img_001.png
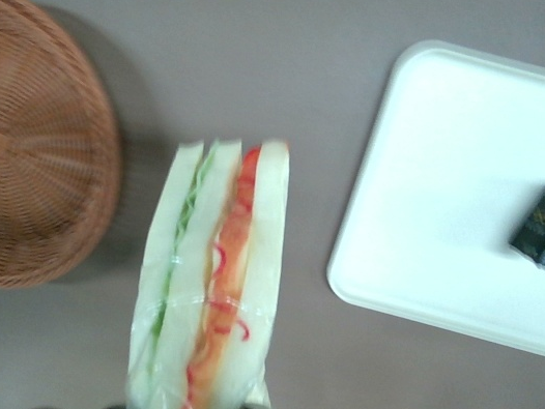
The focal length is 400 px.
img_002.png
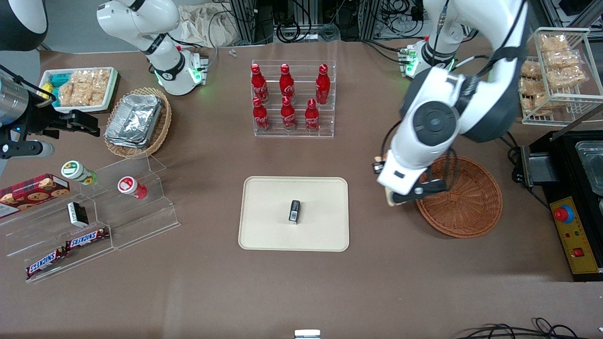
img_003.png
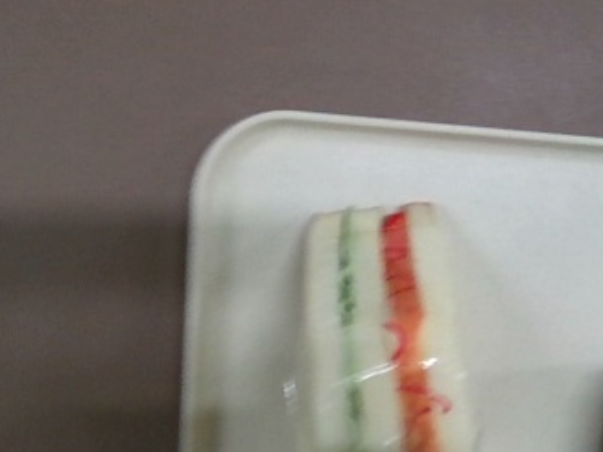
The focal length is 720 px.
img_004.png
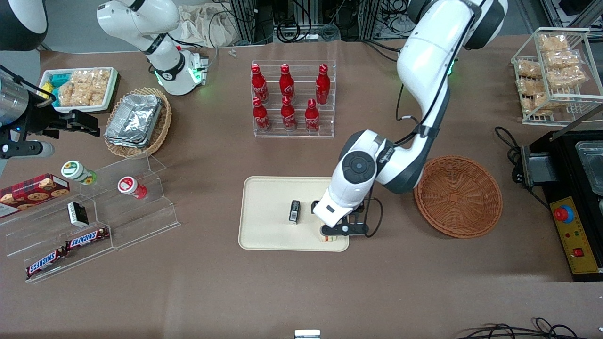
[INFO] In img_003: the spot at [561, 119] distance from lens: 28.3 centimeters
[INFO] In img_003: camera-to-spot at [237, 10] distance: 28.5 centimeters
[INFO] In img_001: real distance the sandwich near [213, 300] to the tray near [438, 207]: 34.3 centimeters
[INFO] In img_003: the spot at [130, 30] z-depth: 28.7 centimeters
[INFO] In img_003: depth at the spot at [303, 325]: 26.0 centimeters
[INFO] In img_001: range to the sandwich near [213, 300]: 12.9 centimeters
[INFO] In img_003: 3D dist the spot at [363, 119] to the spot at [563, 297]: 11.0 centimeters
